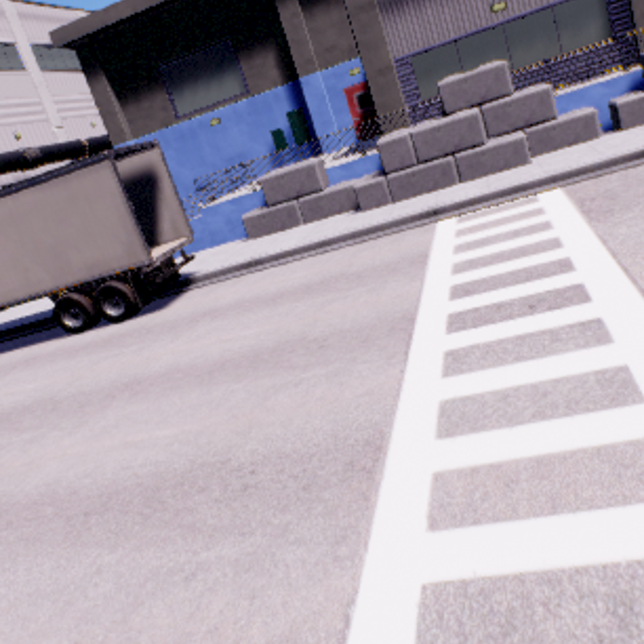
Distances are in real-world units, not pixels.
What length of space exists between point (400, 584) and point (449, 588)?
36 cm

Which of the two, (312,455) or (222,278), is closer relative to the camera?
(312,455)

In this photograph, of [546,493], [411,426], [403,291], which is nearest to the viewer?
[546,493]

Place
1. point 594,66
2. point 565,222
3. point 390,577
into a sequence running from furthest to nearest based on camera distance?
1. point 594,66
2. point 565,222
3. point 390,577

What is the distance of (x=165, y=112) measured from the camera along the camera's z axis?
106 ft

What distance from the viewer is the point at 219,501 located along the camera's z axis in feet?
21.8

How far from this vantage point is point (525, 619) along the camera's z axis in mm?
4079

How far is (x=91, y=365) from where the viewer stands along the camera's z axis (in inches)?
545

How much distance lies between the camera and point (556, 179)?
16.0 meters

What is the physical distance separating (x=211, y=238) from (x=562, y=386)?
18257 mm

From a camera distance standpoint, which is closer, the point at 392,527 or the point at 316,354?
the point at 392,527

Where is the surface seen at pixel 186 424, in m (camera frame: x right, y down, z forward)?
(-1.81, 1.36, 8.94)

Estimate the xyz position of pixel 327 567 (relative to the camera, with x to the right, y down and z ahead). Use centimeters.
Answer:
(4, 187, 515)

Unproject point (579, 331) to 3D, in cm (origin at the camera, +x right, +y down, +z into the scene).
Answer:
(295, 11, 776)

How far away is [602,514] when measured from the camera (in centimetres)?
474

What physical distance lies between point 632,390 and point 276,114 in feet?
91.0

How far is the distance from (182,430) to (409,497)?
4.02m

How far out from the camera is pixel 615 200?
1287 cm

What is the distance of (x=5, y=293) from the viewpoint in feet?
57.1

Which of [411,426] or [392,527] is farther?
[411,426]

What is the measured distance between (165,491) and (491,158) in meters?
14.6

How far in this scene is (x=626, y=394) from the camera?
6147 millimetres

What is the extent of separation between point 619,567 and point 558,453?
4.73 feet
